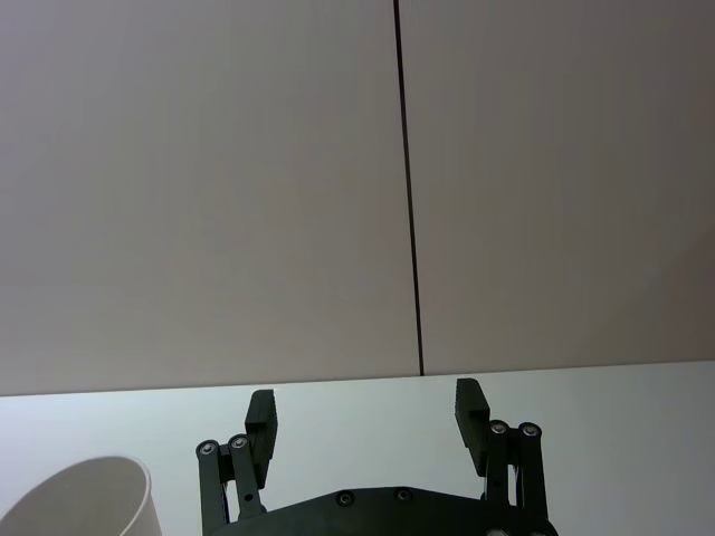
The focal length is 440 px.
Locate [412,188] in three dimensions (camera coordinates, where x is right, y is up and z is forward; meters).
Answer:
(0.055, 0.077, 0.422)

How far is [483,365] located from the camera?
0.502 m

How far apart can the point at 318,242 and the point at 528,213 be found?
20.9 cm

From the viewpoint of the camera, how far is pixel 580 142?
389mm

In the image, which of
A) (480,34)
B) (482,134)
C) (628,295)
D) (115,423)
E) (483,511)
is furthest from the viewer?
(115,423)

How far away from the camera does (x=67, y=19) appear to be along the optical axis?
386 millimetres

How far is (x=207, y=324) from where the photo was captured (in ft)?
1.686

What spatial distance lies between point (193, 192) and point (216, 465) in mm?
353

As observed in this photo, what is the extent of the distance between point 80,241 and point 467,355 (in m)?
0.449

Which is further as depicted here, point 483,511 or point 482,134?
point 482,134

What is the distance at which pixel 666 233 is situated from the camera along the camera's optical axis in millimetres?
417

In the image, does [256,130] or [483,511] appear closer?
[483,511]

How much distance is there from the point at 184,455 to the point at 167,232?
9.17 inches

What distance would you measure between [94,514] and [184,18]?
0.396m

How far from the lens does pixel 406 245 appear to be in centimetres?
44.7

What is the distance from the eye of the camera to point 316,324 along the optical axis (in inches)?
19.65

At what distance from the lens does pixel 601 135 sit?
0.385 m

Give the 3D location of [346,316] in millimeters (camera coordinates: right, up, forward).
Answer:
(-9, -54, 491)

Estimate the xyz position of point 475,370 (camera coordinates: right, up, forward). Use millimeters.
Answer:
(138, -117, 505)

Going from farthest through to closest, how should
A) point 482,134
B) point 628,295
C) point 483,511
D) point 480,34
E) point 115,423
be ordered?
point 115,423, point 628,295, point 482,134, point 480,34, point 483,511

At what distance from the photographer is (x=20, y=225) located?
47.9 cm

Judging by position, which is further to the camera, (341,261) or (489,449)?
(341,261)

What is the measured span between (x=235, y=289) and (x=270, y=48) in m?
0.249
